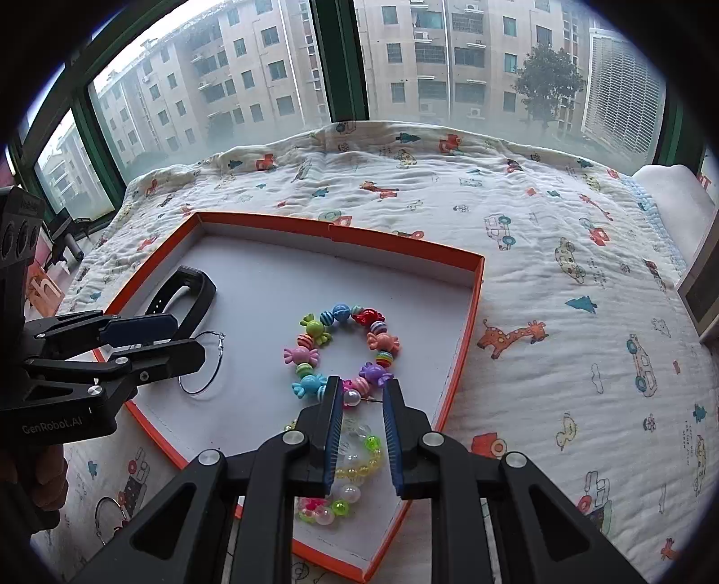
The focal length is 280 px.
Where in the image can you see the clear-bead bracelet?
(354, 462)

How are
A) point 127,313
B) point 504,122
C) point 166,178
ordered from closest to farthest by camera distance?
point 127,313, point 504,122, point 166,178

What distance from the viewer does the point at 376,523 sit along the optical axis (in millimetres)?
105

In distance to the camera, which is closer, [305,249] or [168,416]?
[168,416]

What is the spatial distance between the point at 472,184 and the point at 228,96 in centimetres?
42.1

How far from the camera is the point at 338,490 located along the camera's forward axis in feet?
0.365

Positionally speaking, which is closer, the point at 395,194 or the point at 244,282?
the point at 244,282

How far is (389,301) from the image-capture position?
0.188 metres

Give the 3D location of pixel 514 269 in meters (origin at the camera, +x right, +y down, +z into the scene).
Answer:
(0.123, -0.033, 0.194)

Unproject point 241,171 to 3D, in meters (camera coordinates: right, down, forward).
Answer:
(-0.194, -0.227, 0.378)

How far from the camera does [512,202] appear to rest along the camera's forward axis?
24.7 centimetres

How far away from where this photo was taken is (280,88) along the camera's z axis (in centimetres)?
31.8

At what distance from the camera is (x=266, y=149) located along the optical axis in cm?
37.3

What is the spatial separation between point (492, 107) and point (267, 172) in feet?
1.188

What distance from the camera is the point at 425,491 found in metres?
0.067

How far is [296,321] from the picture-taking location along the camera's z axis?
0.614 feet

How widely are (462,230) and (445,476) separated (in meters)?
0.215

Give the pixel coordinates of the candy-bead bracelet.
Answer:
(341, 351)

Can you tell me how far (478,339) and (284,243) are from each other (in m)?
0.182
